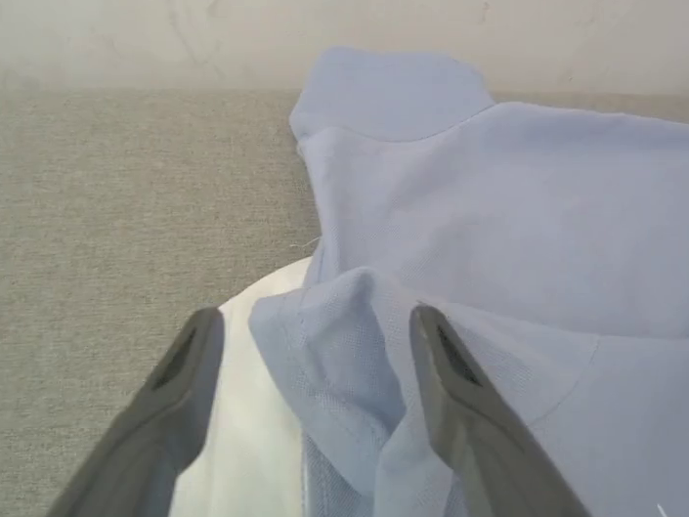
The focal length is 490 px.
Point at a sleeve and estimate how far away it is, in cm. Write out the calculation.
Position in the image: (392, 96)
Edges: (301, 94), (490, 96)
Size in the image = √((490 - 301)² + (96 - 94)²) = 189 px
True size ≈ 12.7 cm
Depth = focal length × true size / size in the image = 490 × 12.7 / 189 = 32.9 cm
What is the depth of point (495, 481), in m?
0.068
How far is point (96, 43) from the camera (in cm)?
42.7
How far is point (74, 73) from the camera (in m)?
0.450
